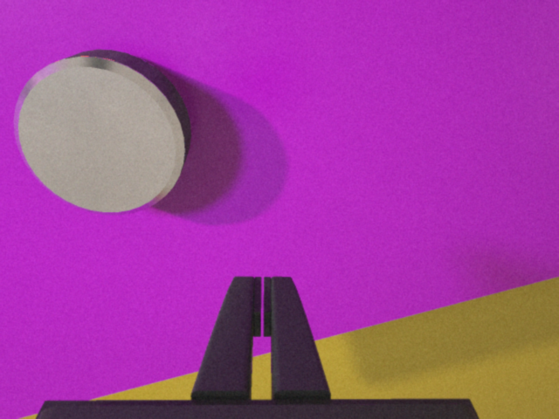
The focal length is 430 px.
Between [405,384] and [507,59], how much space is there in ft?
4.25

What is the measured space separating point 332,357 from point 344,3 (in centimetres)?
118.6

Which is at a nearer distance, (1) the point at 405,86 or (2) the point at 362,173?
(1) the point at 405,86

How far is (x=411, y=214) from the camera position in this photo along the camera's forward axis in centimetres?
28.6

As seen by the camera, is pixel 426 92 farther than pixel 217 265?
No

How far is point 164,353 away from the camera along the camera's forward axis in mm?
332

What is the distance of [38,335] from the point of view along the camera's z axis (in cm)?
31.7

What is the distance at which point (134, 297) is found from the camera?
1.003 feet

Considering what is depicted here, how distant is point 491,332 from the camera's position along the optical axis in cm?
125.3

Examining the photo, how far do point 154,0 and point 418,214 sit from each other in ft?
0.67

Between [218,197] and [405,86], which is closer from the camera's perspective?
[405,86]

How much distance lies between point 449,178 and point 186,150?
16.6cm

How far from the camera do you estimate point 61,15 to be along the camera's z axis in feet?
0.72

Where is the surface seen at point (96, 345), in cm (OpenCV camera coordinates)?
(-13.9, 10.3, 32.5)

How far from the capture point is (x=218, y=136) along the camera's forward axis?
0.25 metres

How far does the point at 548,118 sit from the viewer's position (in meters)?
0.26

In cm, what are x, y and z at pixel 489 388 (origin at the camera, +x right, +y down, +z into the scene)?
(67.5, 57.7, 136.9)
